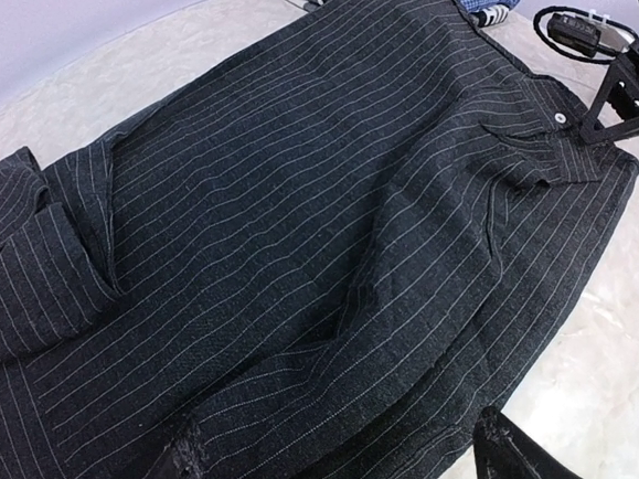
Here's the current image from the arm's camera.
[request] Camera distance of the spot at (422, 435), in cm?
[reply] roughly 17.0 centimeters
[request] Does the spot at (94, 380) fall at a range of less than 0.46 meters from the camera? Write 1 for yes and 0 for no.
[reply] 1
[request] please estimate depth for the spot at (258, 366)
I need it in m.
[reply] roughly 0.195 meters
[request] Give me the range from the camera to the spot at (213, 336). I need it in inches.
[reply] roughly 8.1 inches
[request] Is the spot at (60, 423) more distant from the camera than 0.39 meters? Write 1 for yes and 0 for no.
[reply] 0
